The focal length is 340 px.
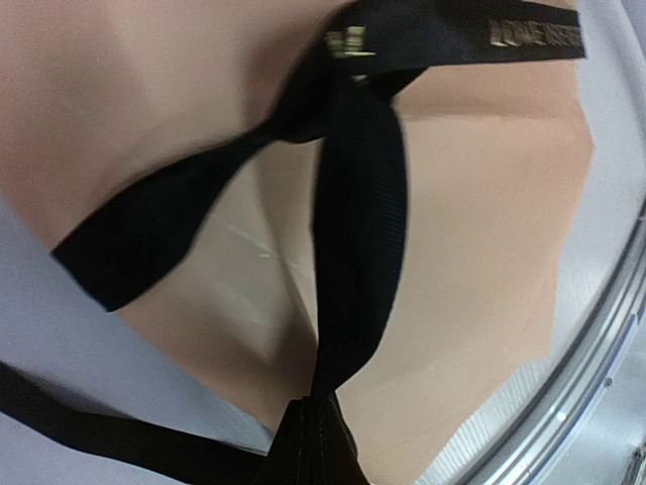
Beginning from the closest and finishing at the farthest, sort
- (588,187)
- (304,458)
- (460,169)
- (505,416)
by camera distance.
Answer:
1. (304,458)
2. (460,169)
3. (505,416)
4. (588,187)

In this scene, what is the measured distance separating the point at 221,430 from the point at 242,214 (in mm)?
90

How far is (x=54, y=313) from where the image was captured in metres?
0.103

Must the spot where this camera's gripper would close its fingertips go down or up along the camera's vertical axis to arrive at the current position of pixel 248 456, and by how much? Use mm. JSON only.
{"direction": "down", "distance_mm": 45}

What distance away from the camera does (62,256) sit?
9.8 centimetres

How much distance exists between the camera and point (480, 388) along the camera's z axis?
17.4cm

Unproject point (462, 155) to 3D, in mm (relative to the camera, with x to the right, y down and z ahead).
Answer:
(67, -37, 143)

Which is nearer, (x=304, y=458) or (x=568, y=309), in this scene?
(x=304, y=458)

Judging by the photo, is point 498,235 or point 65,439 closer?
point 65,439

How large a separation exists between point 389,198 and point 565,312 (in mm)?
214

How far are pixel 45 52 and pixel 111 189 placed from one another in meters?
0.067

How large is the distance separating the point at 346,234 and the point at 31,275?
0.117 m

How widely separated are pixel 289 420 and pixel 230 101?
0.336ft

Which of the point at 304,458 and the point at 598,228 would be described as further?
the point at 598,228

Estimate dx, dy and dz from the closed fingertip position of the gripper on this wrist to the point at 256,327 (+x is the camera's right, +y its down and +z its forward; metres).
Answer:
(-0.022, -0.018, 0.030)

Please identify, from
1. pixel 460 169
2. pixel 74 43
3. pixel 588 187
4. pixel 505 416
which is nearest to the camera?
pixel 74 43

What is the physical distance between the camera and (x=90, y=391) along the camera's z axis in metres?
0.108

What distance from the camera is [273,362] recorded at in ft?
0.414

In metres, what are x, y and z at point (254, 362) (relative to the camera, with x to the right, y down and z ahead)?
(-0.023, 0.048, 0.124)

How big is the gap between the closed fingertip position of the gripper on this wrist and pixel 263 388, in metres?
0.039

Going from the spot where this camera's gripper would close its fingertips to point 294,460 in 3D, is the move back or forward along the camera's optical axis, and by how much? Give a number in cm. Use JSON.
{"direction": "back", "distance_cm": 3.1}

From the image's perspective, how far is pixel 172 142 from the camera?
0.360 feet

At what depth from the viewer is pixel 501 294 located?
6.39 inches

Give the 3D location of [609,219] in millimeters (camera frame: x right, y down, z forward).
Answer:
(267, -15, 232)

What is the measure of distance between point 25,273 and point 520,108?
23.7 centimetres

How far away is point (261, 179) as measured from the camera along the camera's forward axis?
4.66 inches

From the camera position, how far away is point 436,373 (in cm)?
15.7
